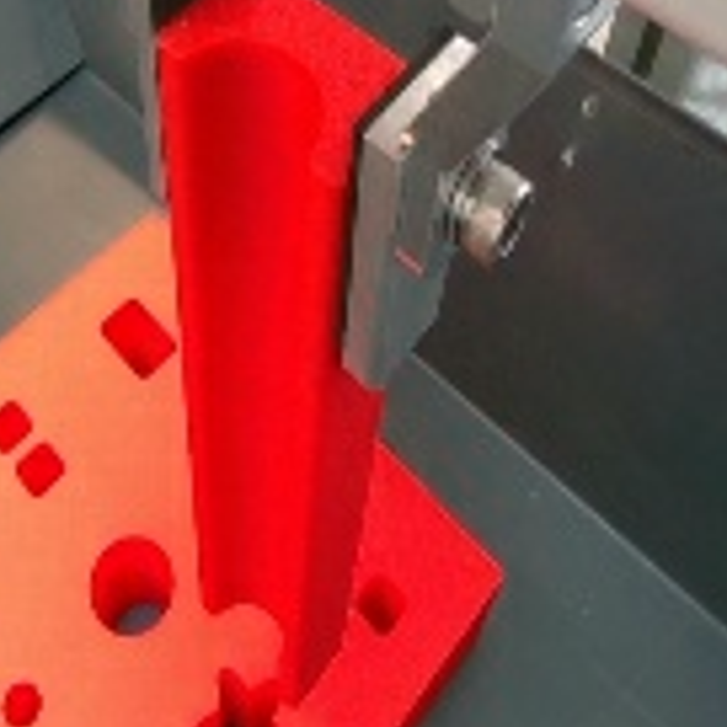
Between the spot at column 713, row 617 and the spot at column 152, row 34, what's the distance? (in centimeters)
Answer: 37.1 centimeters
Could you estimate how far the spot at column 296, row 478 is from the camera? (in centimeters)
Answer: 16.5 centimeters
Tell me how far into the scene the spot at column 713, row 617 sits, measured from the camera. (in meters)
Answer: 0.414 meters
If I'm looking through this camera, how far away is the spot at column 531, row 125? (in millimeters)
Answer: 387 millimeters
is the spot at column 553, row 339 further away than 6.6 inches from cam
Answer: yes
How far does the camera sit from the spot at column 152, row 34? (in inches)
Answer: 4.9 inches
